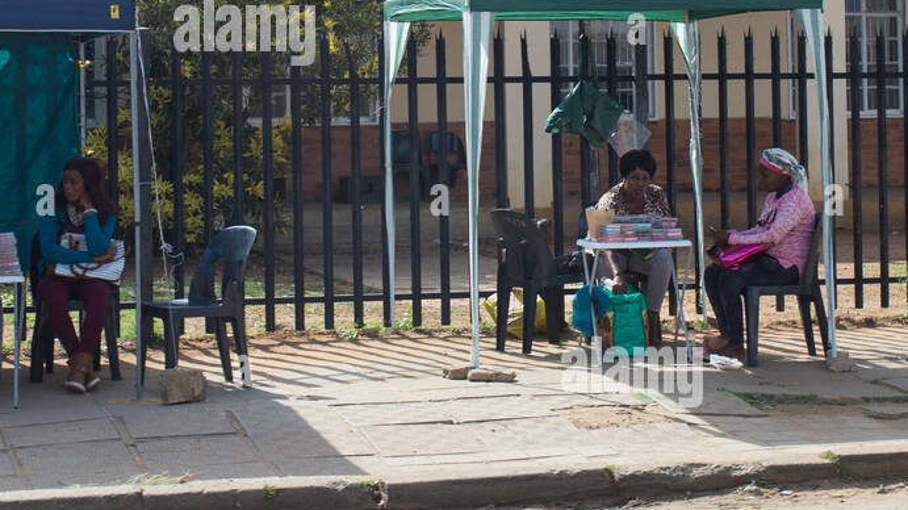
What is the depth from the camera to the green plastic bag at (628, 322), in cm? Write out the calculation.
Opposite edges: (627, 292), (631, 353)
Physical size across the line of sight ≈ 35.8 cm
Size in pixels = √((631 - 627)² + (353 - 292)²) = 61 px
Focal length ≈ 1410 px
Distance = focal length · physical size / size in pixels = 1410 · 35.8 / 61 = 827.5 cm
